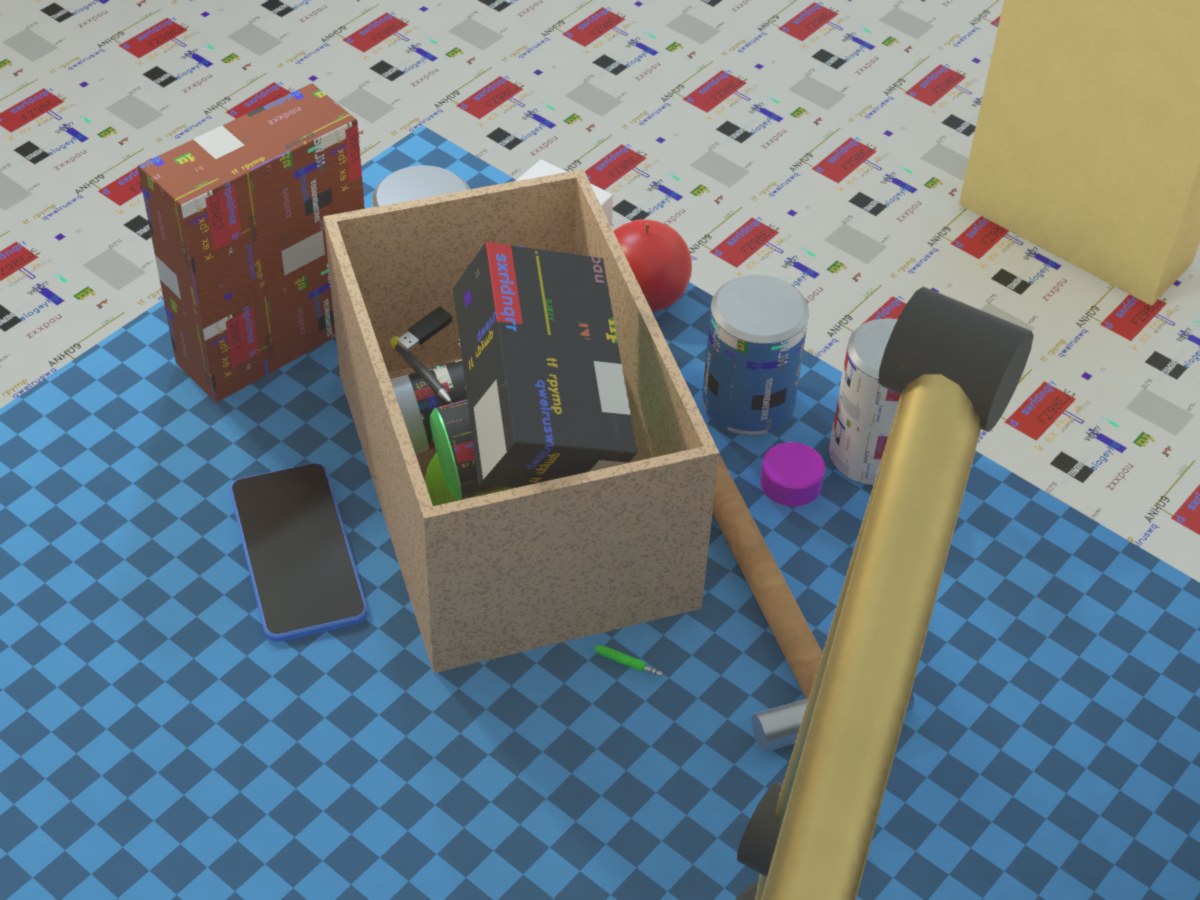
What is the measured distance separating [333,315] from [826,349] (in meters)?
1.361

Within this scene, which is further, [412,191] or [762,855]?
[412,191]

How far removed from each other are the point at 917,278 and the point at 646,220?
1401 millimetres

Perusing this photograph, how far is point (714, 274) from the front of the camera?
288.1 centimetres

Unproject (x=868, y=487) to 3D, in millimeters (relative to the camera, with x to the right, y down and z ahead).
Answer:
(206, 29, 1463)

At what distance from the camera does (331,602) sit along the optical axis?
136.4cm

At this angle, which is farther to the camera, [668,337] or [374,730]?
[668,337]

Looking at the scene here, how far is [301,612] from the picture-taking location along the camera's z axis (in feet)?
4.454

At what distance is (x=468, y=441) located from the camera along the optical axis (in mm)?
1297

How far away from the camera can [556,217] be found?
4.788 feet

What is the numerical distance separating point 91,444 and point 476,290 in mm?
368

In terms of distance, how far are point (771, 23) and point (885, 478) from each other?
2546mm

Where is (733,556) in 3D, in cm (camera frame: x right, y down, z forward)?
(9.9, 7.9, 141.4)

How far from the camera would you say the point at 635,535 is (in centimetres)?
129.2

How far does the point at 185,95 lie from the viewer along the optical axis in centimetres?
313.1

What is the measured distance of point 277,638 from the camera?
134.5 centimetres

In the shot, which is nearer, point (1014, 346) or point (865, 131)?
point (1014, 346)
